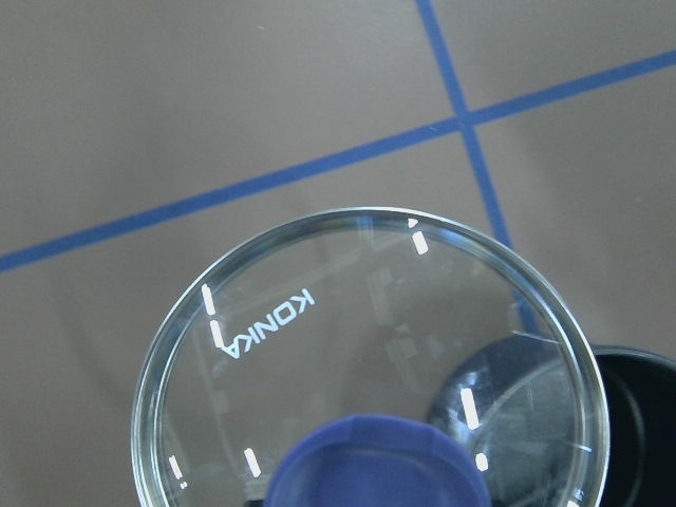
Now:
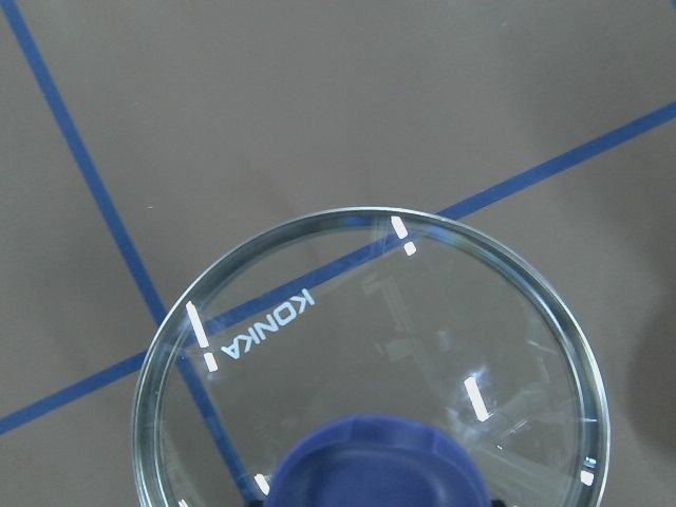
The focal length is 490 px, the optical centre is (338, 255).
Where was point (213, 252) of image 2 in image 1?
out of view
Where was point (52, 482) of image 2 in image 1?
out of view
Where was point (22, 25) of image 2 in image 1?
out of view
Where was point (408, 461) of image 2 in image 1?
moved
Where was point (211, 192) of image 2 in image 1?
out of view
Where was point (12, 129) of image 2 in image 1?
out of view
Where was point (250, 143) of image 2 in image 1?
out of view
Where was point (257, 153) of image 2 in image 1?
out of view
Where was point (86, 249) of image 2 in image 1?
out of view
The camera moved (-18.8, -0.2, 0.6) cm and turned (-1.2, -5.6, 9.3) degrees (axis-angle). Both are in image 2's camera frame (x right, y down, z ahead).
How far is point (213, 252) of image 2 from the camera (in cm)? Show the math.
In image 1: out of view, so can't triangulate
Depth by eye ≈ 32.9 cm
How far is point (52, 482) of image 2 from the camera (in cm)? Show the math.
In image 1: out of view, so can't triangulate
Depth by eye ≈ 33.7 cm
